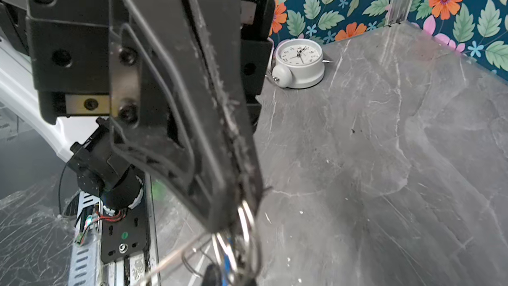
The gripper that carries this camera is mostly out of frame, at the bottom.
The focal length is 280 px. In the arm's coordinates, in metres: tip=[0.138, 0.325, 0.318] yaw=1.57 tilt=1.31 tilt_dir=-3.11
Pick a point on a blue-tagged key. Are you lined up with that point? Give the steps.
Blue-tagged key: pixel (225, 283)
Where the gripper would land if lowered vertically: (223, 277)
Offset right in the picture: about 0.003 m
Offset up in the picture: about -0.009 m
Picture right, in the arm's axes = (cos(yaw), sin(yaw)) = (cos(1.57), sin(1.57)) = (0.001, 1.000)
Picture up, in the arm's axes = (-sin(yaw), cos(yaw)) = (-1.000, 0.001)
Move = offset right * picture right + offset up * picture up = 0.003 * (0.001, 1.000) + (-0.009) * (-1.000, 0.001) = (0.009, 0.003) m
Target = tip + move = (0.138, 0.325) + (0.009, 0.003) = (0.147, 0.328) m
Length of the move = sqrt(0.009^2 + 0.003^2) = 0.009 m
Lined up (within 0.02 m)? 0.009 < 0.02, so yes
